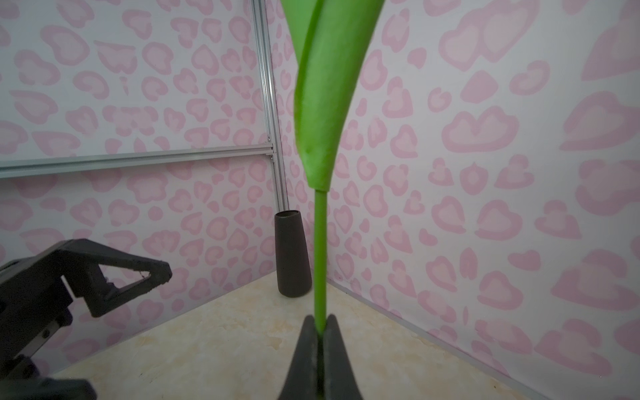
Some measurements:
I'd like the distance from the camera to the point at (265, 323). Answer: approximately 21 inches
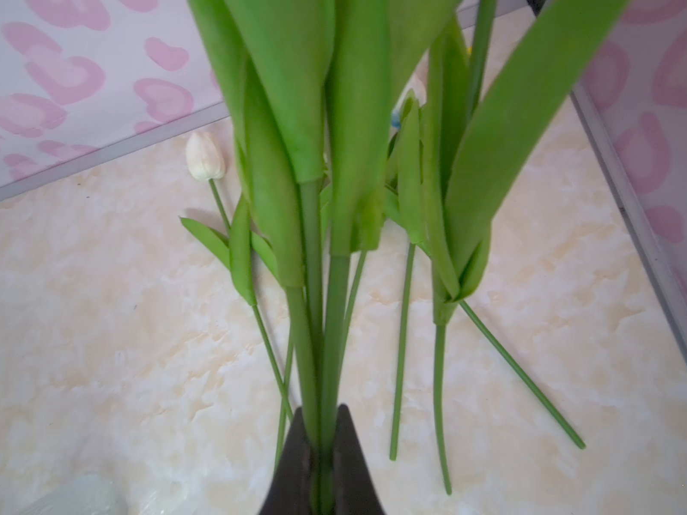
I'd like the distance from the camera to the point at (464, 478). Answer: approximately 9 inches
